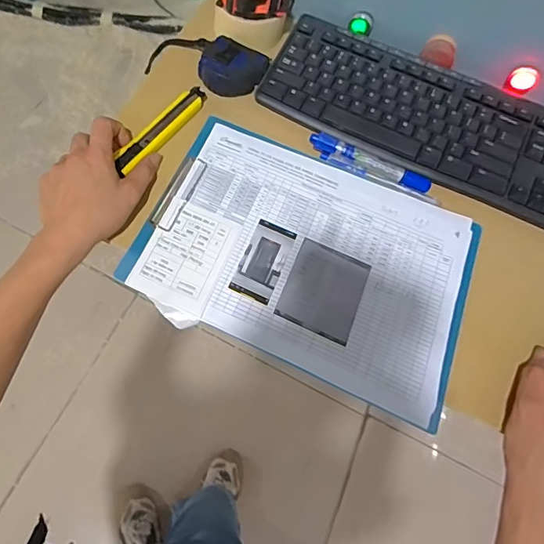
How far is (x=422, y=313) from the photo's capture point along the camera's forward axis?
0.480 meters

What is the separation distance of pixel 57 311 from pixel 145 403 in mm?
411

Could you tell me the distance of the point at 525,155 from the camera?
1.772ft

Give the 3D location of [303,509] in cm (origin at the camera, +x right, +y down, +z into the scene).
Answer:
(7.3, 65.3, 141.5)

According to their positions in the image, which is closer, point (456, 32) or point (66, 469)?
point (456, 32)

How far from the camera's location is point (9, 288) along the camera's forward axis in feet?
1.195

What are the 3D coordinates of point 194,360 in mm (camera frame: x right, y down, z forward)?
(-262, 283, 1524)

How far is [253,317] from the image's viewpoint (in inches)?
17.73

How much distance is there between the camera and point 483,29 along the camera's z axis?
21.56 inches

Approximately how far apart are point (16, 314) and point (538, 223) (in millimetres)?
523

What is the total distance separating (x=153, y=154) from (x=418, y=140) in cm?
29.2

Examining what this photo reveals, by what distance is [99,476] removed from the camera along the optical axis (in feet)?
4.501

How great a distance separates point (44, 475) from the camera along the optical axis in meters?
1.338

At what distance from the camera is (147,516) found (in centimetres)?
129.5

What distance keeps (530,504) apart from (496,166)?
0.316 m

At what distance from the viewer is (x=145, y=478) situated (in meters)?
1.400

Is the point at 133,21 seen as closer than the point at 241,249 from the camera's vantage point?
No

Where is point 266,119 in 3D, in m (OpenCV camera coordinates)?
(-0.008, -0.178, 0.526)

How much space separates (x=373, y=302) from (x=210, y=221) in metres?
0.179

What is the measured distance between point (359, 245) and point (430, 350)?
11.7cm

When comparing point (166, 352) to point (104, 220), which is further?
point (166, 352)

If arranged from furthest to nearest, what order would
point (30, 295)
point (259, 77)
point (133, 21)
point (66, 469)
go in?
1. point (133, 21)
2. point (66, 469)
3. point (259, 77)
4. point (30, 295)

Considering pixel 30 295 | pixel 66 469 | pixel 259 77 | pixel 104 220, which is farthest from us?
pixel 66 469
